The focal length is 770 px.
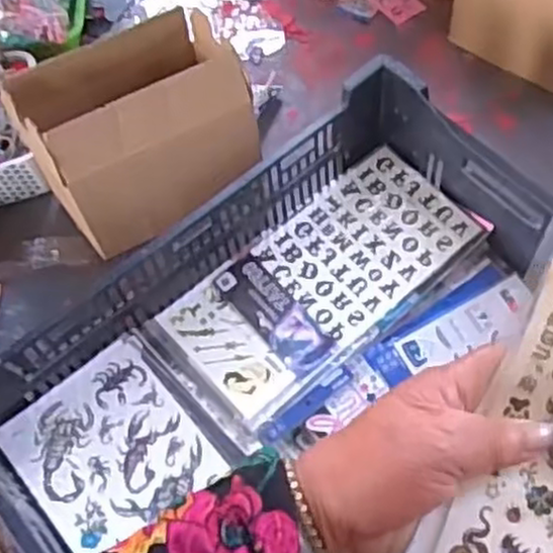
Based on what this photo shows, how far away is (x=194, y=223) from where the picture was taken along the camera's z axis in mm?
804

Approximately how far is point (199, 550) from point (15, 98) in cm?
63.2

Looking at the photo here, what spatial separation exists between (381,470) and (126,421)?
0.539 m

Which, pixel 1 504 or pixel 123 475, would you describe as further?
pixel 123 475

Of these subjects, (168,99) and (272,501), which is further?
(168,99)

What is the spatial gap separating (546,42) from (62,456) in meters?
0.776

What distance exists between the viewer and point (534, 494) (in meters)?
0.339

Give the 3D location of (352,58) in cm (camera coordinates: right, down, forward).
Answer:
(11.2, -32.4, 111.8)

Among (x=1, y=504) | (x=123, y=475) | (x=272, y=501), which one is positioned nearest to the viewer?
(x=272, y=501)

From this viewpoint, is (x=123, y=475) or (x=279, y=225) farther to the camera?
(x=279, y=225)

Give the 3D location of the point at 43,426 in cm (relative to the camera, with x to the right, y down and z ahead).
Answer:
(-23.9, 15.3, 80.5)

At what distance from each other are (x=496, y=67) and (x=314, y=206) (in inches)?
15.25

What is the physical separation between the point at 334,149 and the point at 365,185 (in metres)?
0.061

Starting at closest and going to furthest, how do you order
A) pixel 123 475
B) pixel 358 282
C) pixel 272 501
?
1. pixel 272 501
2. pixel 123 475
3. pixel 358 282

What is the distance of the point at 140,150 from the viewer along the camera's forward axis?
2.771ft

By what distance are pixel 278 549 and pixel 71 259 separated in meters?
0.705

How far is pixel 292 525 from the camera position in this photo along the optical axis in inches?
12.62

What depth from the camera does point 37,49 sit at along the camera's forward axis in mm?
1055

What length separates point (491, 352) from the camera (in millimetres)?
341

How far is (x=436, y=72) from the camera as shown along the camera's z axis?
43.38 inches

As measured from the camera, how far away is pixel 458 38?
1089 mm

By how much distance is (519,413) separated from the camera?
0.339 metres

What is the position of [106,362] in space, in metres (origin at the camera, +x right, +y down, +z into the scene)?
(-0.183, 0.092, 0.839)
